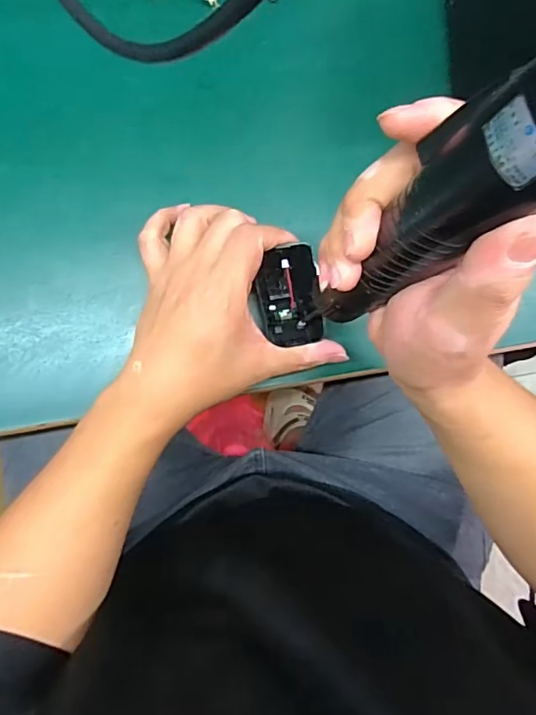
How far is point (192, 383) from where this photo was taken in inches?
13.26

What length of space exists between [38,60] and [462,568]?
1.826 ft

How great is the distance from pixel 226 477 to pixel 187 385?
0.752 feet

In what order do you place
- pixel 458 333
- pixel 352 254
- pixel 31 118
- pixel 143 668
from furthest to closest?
pixel 31 118
pixel 143 668
pixel 352 254
pixel 458 333

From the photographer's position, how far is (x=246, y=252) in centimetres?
33.2

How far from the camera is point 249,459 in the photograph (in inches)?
21.47

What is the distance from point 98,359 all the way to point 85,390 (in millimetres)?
24

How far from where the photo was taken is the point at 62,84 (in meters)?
0.375

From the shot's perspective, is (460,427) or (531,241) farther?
(460,427)

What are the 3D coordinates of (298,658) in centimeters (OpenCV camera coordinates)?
(1.7, 15.6, 29.1)

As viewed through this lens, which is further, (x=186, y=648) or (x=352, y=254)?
(x=186, y=648)

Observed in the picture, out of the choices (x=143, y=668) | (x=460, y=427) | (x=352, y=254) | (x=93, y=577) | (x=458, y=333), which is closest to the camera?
(x=458, y=333)

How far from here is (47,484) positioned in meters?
0.334

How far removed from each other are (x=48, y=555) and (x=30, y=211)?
231 mm

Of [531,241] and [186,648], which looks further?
[186,648]

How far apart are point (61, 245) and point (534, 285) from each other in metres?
0.367

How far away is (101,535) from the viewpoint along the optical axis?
33.8 cm

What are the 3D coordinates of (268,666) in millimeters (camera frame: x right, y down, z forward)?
(1, 160, 292)

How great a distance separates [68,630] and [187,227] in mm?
256

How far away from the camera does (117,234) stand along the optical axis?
38.9 centimetres

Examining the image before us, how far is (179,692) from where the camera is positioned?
0.938 ft

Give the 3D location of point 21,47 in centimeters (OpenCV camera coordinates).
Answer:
(-17.7, -22.3, 37.2)

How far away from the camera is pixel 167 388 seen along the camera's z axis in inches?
13.30
